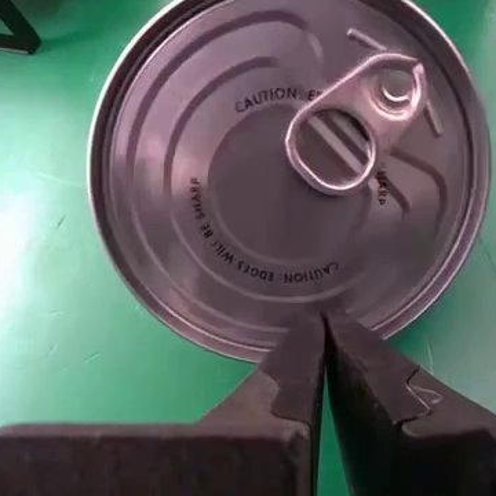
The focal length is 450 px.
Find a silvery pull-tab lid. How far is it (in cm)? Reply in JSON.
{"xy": [287, 164], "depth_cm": 10.4}
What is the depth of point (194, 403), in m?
0.132
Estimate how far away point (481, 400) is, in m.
0.117
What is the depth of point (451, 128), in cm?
10.3
